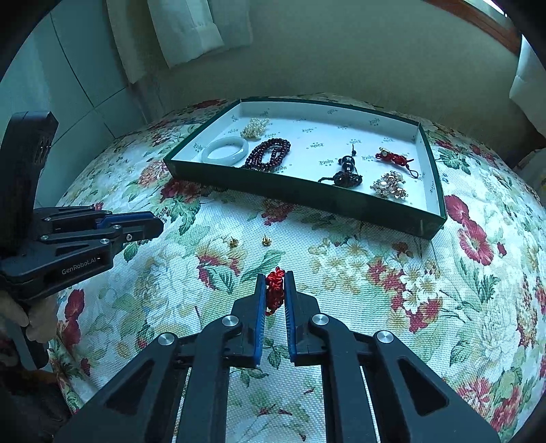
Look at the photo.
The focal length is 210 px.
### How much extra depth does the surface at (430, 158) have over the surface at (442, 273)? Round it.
Approx. 5 centimeters

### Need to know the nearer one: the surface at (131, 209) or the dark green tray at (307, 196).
The dark green tray at (307, 196)

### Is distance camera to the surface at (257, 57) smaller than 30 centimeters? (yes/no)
No

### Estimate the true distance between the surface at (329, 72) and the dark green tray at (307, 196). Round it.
Approx. 47 centimeters

